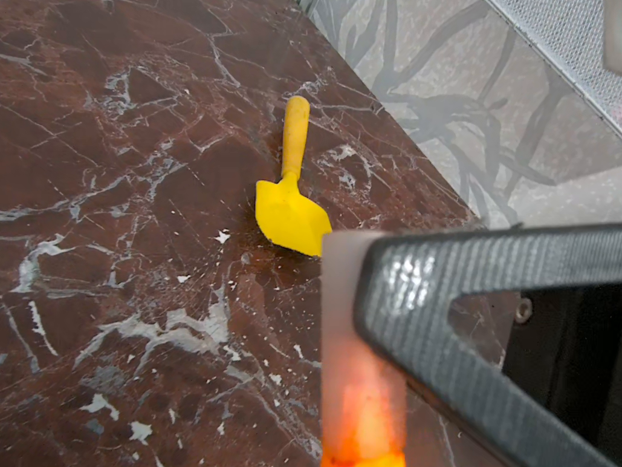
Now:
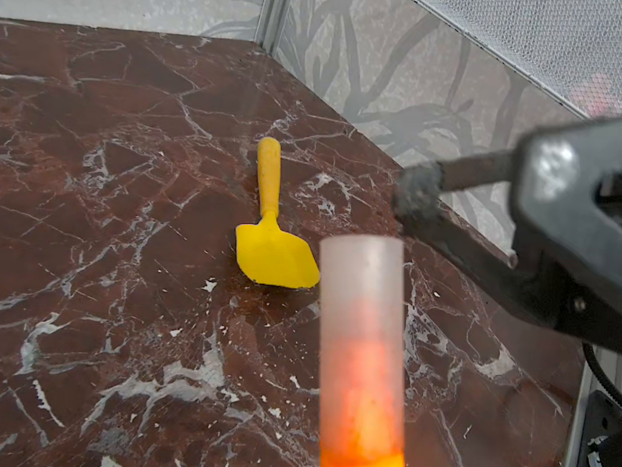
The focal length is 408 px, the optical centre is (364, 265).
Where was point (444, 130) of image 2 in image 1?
[472, 126]
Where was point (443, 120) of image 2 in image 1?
[473, 115]
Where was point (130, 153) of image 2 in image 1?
[155, 84]
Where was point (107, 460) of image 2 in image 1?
[99, 398]
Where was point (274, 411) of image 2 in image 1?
[275, 377]
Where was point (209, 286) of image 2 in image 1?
[222, 237]
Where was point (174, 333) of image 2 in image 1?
[182, 279]
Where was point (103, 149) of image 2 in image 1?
[128, 75]
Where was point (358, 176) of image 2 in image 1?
[381, 155]
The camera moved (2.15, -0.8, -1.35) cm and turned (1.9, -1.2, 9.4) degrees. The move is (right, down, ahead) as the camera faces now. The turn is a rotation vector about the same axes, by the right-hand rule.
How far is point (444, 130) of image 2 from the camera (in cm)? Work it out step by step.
Match in image 1: (472, 126)
Lens distortion: small, but non-square pixels can throw off triangulation
Estimated depth ≈ 67.6 cm
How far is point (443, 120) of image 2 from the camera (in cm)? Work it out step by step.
Match in image 1: (473, 115)
Lens distortion: small, but non-square pixels can throw off triangulation
Estimated depth ≈ 67.3 cm
